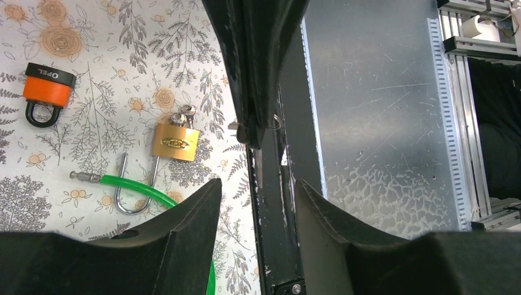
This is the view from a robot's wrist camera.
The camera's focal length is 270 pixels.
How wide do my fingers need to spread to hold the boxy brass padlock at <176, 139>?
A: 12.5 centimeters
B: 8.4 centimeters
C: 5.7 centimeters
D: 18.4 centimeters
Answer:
C
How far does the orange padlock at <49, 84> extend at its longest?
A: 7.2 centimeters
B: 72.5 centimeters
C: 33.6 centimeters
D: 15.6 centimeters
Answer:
A
